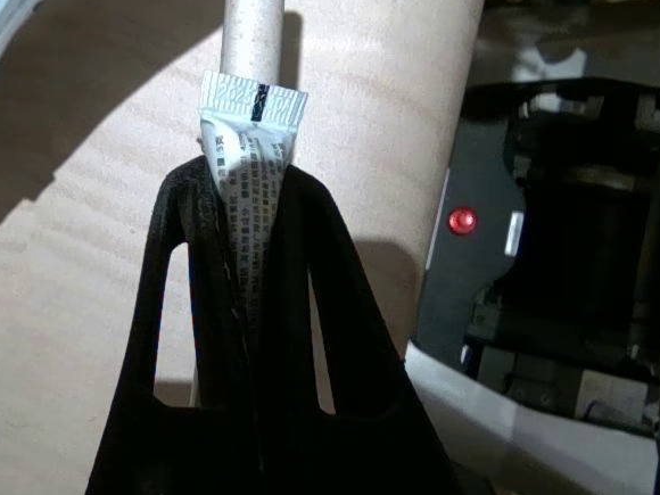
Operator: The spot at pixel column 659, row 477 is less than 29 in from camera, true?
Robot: yes
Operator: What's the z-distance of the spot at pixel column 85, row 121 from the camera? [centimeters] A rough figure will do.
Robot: around 24 cm
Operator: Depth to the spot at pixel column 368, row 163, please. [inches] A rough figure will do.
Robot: around 10 in
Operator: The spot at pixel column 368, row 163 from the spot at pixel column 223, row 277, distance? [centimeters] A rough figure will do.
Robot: around 15 cm
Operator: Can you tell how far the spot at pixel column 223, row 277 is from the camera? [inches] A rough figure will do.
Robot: around 4 in
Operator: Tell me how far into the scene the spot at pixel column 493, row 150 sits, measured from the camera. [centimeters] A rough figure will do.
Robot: around 77 cm
